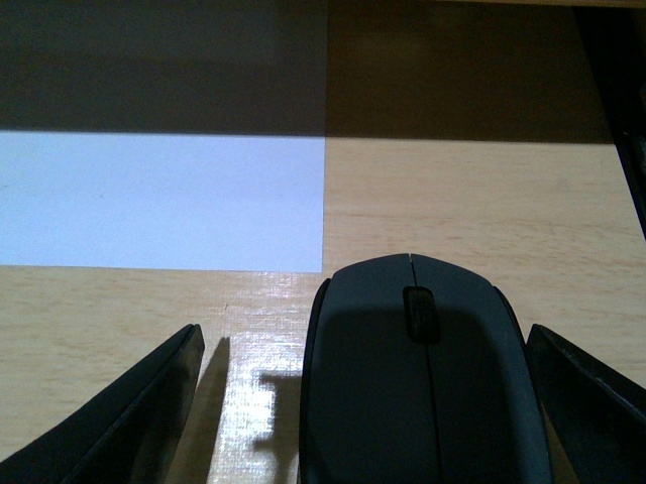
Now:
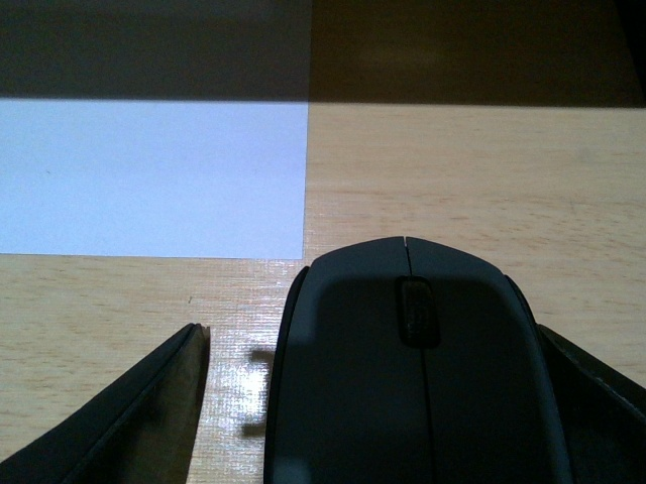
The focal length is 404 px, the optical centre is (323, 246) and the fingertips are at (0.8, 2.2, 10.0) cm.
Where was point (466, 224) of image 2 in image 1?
[461, 243]
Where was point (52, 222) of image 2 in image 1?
[106, 239]
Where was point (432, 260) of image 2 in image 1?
[433, 274]
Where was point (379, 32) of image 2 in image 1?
[384, 77]
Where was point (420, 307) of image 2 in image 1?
[424, 310]
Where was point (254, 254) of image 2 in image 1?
[281, 268]
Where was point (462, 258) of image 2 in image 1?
[458, 273]
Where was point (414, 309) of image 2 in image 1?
[419, 312]
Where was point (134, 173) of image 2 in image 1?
[176, 198]
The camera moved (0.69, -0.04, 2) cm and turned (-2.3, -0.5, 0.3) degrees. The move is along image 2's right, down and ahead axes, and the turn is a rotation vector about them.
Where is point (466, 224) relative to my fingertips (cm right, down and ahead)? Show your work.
In image 1: (461, 243)
Lens distortion: small
Without the rotation = (461, 243) rotated by (2.3, 0.5, -0.3) degrees = (465, 226)
Disparity in y = 226 - 224 = 2 px, too small to triangulate
Estimated depth: about 12.0 cm
Right of the camera = (x - centre x) * depth / focal length = (466 - 323) * 12.0 / 404 = 4.2 cm
Down from the camera = (y - centre y) * depth / focal length = (224 - 246) * 12.0 / 404 = -0.7 cm
Offset = (right, down, depth) - fingertips = (4.2, -0.7, 12.0) - (0.8, 2.2, 10.0) = (3.4, -2.9, 2.0) cm
Is that point where the fingertips would close? no
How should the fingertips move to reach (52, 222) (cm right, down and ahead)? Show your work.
In image 1: (106, 239)
Lens distortion: small
Without the rotation = (106, 239) rotated by (2.3, 0.5, -0.3) degrees = (110, 224)
Disparity in x = 110 - 52 = 58 px
Pixels from centre = 110 - 323 = -213 px
Depth = (focal length * move right - pixels from centre * move ahead) / disparity = (404 * 0.69 - (-213) * 2) / 58 = (278.76 - (-426)) / 58 = 704.76 / 58 = 12.2 cm
Right of the camera = (x - centre x) * depth / focal length = (52 - 323) * 12.2 / 404 = -8.2 cm
Down from the camera = (y - centre y) * depth / focal length = (222 - 246) * 12.2 / 404 = -0.7 cm
Offset = (right, down, depth) - fingertips = (-8.2, -0.7, 12.2) - (0.8, 2.2, 10.0) = (-9.0, -2.9, 2.2) cm
Is that point where the fingertips would close? no
